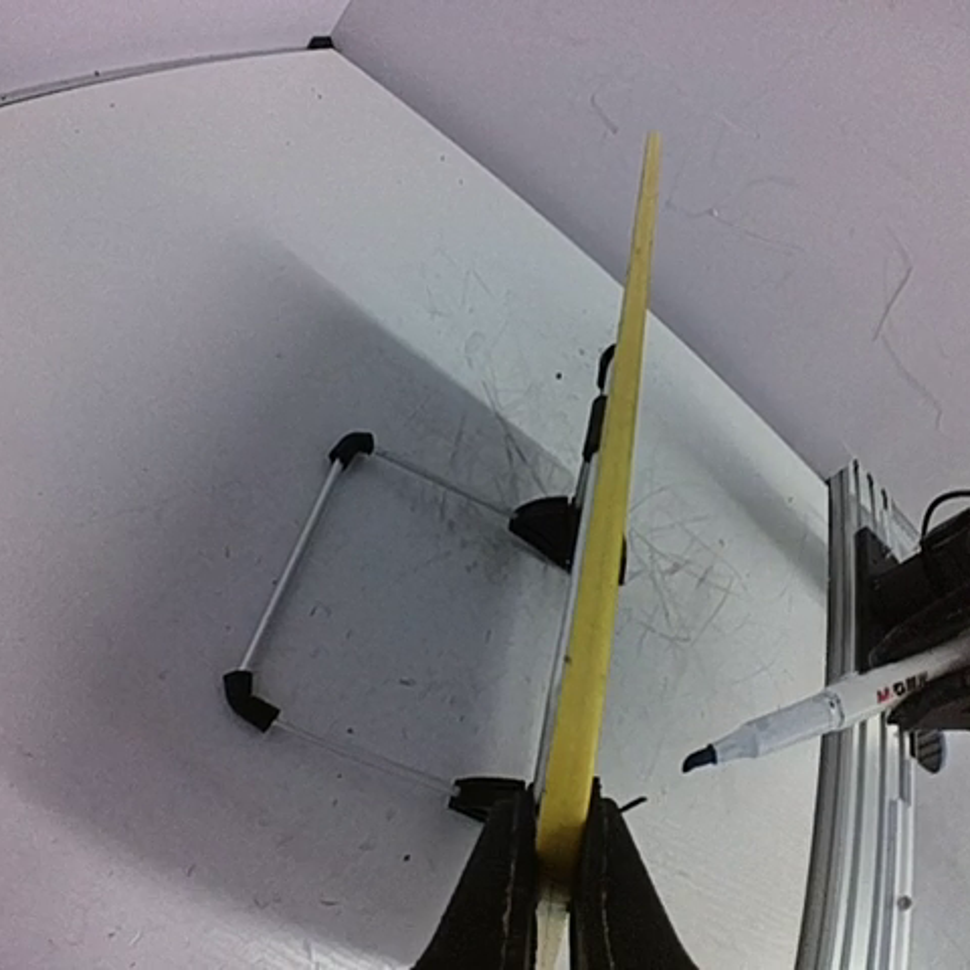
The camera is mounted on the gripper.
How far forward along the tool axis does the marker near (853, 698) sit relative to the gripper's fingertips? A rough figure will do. Roughly 38 millimetres.
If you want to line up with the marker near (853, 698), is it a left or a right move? Right, no doubt.
